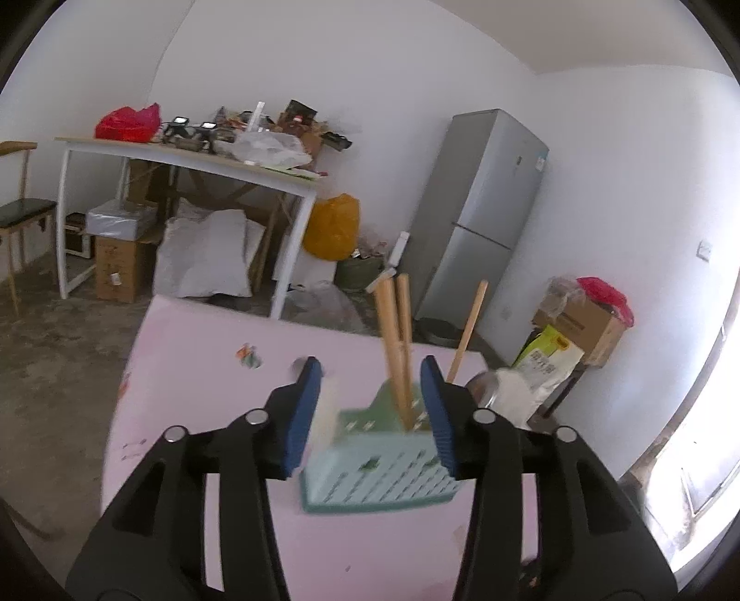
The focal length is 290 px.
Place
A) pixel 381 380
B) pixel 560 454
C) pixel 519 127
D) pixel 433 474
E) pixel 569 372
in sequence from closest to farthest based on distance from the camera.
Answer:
pixel 560 454, pixel 433 474, pixel 381 380, pixel 569 372, pixel 519 127

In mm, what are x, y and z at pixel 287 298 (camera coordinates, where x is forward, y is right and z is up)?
(1308, -398, -22)

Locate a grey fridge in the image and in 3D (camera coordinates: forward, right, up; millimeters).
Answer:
(481, 208), at (1732, 726, 571)

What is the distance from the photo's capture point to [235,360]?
0.367m

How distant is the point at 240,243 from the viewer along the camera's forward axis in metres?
1.332

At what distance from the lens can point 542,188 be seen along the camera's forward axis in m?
1.794

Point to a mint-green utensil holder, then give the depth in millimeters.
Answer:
(383, 467), 197 millimeters

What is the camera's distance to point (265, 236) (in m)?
1.505

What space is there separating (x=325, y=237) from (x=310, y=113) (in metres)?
0.813

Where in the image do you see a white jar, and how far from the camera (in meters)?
(508,393), 0.231 meters

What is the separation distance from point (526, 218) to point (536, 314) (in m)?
0.868

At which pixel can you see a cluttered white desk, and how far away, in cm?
[194,162], 68.8 cm

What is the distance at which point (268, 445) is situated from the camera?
0.067 metres

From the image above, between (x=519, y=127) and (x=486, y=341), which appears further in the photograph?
(x=486, y=341)

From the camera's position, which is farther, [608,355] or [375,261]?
[375,261]

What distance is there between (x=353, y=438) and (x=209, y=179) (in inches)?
76.64

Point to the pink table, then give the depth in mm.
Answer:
(194, 393), 281 mm

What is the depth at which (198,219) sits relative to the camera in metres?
1.198

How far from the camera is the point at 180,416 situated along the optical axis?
242mm

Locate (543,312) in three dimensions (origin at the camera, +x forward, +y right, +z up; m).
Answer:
(1.345, 0.932, -0.101)

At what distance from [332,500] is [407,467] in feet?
0.265

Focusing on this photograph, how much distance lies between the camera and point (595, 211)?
136.2 centimetres
